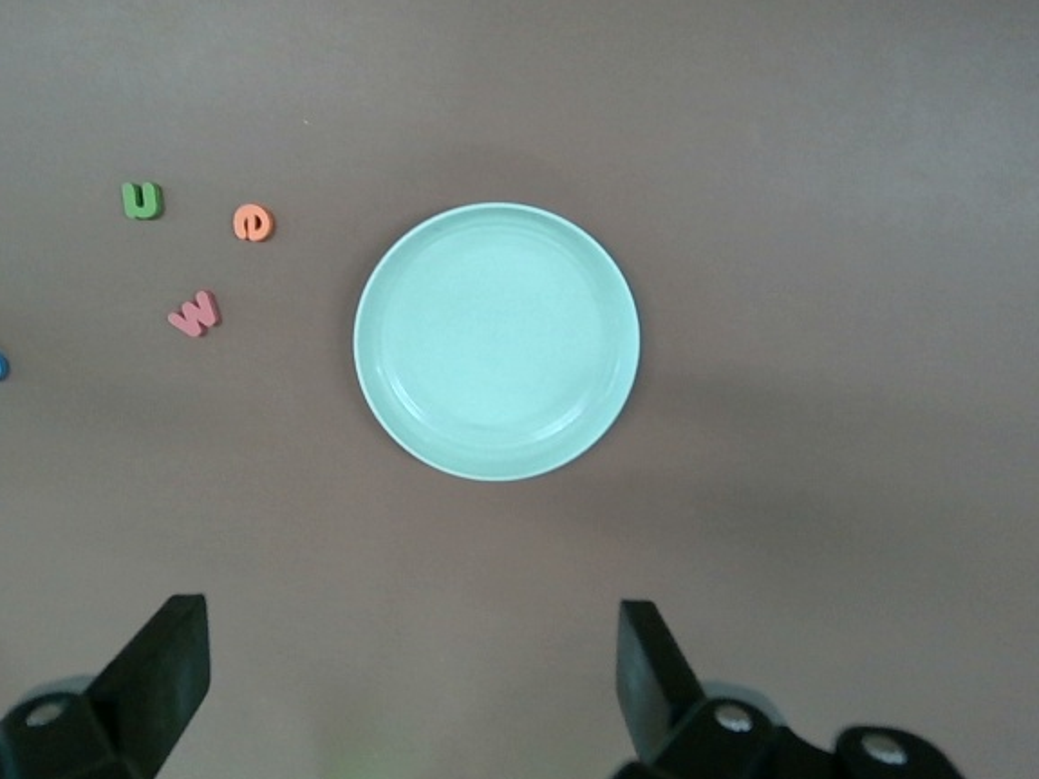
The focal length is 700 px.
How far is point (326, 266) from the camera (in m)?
0.504
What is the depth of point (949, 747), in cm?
57.8
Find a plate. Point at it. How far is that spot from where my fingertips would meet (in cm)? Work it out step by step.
Where the fingertips would meet: pixel (419, 615), depth ≈ 16.4 cm
Plate: pixel (499, 338), depth ≈ 50.7 cm
Forward = object depth - fingertip depth = 50.7 - 16.4 = 34.3 cm
Right of the fingertips ≈ 3.6 cm
Down from the fingertips ≈ -7.6 cm
Distance = sqrt(forward^2 + right^2 + down^2) = sqrt(34.3^2 + 3.6^2 + (-7.6)^2) = 35.3 cm
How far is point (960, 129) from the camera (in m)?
0.466
